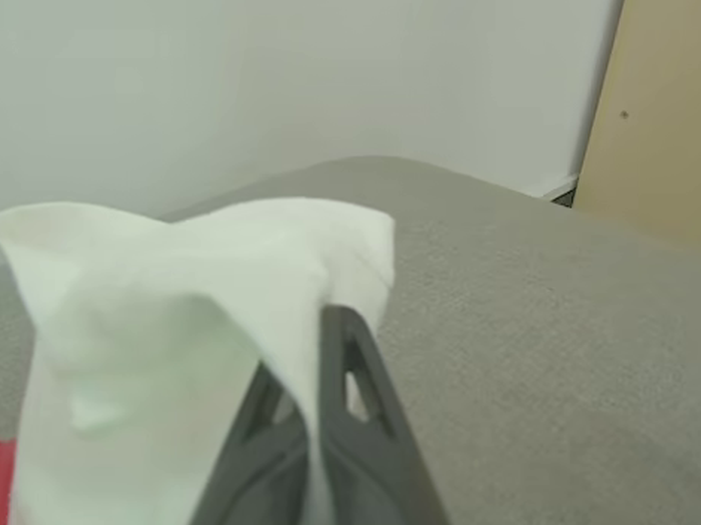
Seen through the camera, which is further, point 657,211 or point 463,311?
point 657,211

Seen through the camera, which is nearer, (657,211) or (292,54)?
(292,54)

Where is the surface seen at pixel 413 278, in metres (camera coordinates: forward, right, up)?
(0.438, 0.037, -0.010)

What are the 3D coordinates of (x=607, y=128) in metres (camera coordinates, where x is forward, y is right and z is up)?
(1.322, 0.454, 0.236)

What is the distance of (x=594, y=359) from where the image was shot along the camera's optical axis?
38.8 cm

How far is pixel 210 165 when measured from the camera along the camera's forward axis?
2.323 ft

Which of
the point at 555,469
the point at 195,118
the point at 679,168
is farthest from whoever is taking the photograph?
the point at 679,168

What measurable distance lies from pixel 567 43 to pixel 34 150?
0.925 meters

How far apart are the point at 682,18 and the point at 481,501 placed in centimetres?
113.5

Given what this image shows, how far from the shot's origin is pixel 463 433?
1.025 ft

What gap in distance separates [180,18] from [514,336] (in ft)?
1.367

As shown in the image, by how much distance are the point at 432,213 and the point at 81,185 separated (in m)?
0.293

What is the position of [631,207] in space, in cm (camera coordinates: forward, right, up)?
(134.0, 50.5, 9.8)

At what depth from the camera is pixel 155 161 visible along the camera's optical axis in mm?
654

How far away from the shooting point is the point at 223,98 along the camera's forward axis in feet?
2.277

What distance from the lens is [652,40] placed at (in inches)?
48.38

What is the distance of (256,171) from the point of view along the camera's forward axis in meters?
0.760

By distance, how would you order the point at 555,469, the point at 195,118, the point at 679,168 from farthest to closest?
the point at 679,168 > the point at 195,118 > the point at 555,469

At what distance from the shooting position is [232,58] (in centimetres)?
68.8

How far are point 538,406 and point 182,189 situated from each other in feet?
1.479

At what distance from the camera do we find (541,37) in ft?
3.725

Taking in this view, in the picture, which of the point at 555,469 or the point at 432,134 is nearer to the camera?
the point at 555,469

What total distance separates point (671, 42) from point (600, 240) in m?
0.804
